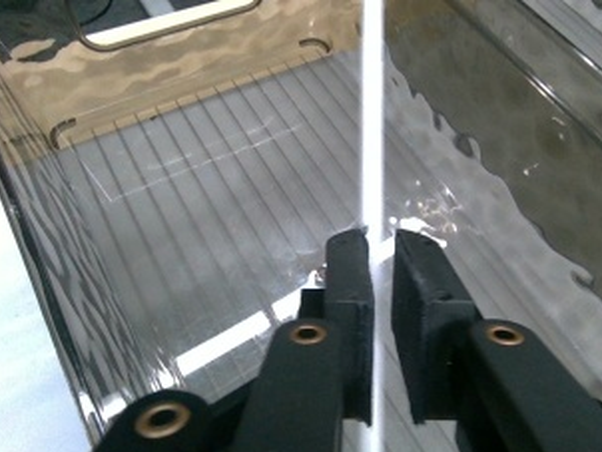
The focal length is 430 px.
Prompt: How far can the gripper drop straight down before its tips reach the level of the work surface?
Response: 66 millimetres

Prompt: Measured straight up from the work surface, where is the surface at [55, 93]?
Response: 19 millimetres

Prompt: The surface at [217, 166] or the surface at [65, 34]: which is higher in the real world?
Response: the surface at [65, 34]

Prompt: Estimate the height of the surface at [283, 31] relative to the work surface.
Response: 16 millimetres

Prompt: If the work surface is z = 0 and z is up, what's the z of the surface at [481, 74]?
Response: 60 millimetres

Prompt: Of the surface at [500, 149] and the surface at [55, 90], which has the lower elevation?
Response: the surface at [55, 90]

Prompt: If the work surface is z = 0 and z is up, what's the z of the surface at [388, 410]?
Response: 0 millimetres

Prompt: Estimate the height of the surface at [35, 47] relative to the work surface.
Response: 40 millimetres

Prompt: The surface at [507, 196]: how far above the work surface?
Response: 28 millimetres

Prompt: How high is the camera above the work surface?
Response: 169 millimetres

